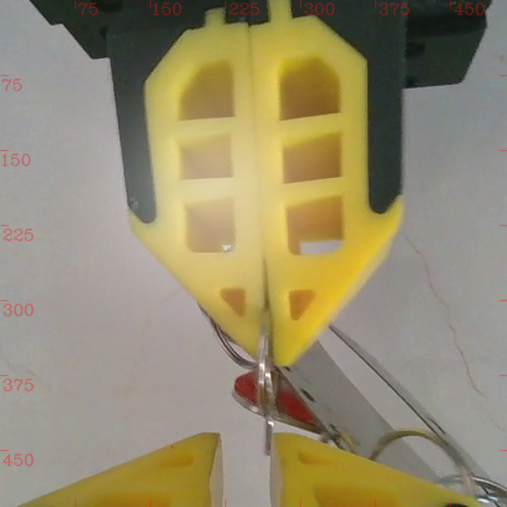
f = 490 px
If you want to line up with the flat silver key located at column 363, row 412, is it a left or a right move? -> In the photo, the flat silver key located at column 363, row 412 is found to the right of the gripper.
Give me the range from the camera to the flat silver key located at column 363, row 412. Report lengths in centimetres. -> The image puts the flat silver key located at column 363, row 412 at a depth of 27.1 centimetres.
